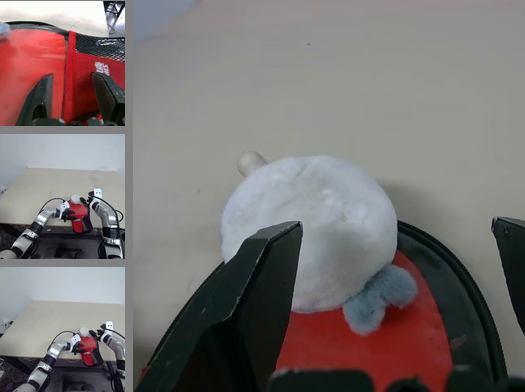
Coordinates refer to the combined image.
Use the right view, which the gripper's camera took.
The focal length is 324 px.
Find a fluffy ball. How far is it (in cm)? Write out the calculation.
Pixel: (310, 228)
Edge pixels: (308, 312), (309, 157)
Size in the image = √((309 - 308)² + (312 - 157)²) = 155 px
Actual size ≈ 6.8 cm
Distance from the camera = focal length · actual size / size in the image = 324 · 6.8 / 155 = 14.2 cm
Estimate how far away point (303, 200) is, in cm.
13.6
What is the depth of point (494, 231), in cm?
10.3
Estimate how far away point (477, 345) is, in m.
0.135
